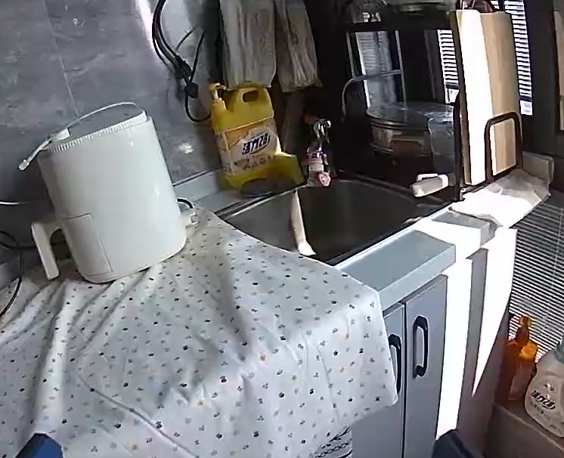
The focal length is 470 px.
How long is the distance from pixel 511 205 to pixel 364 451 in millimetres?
504

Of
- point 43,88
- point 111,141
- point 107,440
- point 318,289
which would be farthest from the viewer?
point 43,88

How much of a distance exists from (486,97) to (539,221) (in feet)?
1.124

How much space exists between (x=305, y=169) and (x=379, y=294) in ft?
1.476

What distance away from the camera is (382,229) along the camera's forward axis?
3.050 ft

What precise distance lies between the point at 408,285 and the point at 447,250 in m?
0.093

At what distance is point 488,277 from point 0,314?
890 millimetres

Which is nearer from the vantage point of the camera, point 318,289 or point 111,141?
point 318,289

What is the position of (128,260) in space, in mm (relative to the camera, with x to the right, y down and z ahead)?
(-253, 48, 738)

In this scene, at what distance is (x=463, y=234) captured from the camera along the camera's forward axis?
697 millimetres

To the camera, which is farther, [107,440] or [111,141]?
[111,141]

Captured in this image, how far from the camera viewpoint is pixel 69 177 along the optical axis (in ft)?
2.192

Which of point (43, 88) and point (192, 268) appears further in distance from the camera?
point (43, 88)

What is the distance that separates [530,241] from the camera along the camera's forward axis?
939 mm

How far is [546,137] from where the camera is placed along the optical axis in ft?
2.624

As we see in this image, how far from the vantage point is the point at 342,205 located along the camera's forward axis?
0.988 meters

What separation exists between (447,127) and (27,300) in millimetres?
823

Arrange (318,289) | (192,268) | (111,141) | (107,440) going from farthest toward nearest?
(192,268) → (111,141) → (318,289) → (107,440)

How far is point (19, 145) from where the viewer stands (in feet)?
2.653

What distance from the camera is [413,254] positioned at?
2.196 ft

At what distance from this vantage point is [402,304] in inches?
26.12

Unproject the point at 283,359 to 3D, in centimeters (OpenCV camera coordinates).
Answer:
(0.2, 15.0, 52.2)

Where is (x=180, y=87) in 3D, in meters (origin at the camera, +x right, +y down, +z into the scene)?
(-0.215, -0.316, 0.972)
